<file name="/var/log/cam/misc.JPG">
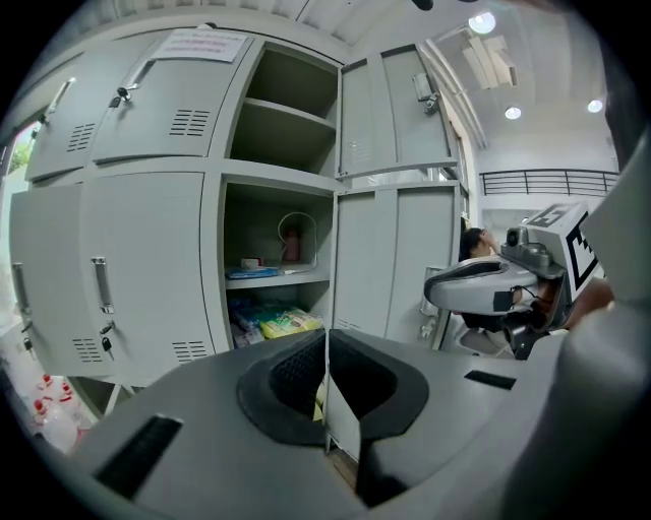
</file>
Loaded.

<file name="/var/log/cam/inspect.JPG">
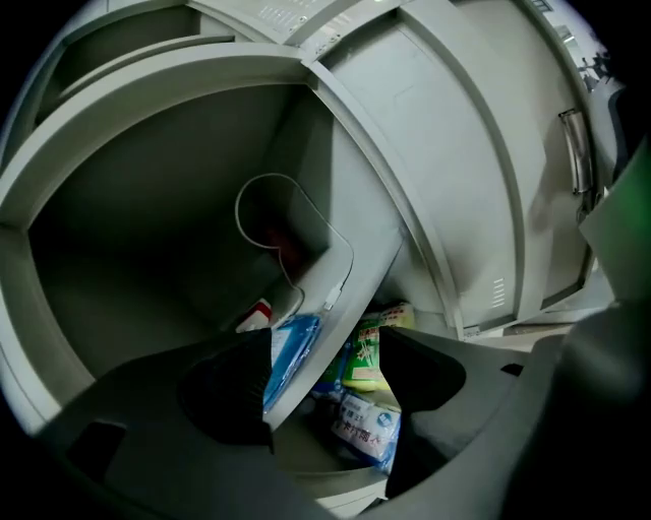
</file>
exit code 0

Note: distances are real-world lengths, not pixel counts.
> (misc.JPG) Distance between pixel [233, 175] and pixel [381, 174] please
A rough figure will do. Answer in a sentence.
The actual distance between pixel [233, 175] and pixel [381, 174] is close to 303 millimeters.
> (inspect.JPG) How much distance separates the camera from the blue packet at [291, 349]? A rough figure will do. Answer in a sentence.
The camera is separated from the blue packet at [291, 349] by 116 millimeters.
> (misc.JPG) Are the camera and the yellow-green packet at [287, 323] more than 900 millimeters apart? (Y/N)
N
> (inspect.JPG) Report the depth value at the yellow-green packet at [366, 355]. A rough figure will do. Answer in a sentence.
Looking through the camera, the yellow-green packet at [366, 355] is about 246 millimeters away.
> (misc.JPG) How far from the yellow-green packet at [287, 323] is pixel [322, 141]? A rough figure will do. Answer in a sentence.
The distance separating pixel [322, 141] and the yellow-green packet at [287, 323] is roughly 612 millimeters.
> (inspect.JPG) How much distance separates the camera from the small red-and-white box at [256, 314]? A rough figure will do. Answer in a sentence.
The estimated depth of the small red-and-white box at [256, 314] from the camera is 221 millimeters.
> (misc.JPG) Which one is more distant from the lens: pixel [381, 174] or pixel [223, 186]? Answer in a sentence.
Between pixel [223, 186] and pixel [381, 174], the one that lies farther from the camera is pixel [381, 174].
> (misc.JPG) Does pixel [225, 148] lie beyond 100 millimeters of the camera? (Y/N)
Y
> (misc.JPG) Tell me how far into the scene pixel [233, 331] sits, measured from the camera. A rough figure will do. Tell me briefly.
The camera sees pixel [233, 331] at a depth of 397 millimeters.
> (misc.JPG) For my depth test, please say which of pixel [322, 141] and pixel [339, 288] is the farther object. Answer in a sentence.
Of pixel [322, 141] and pixel [339, 288], the camera is farther from pixel [322, 141].
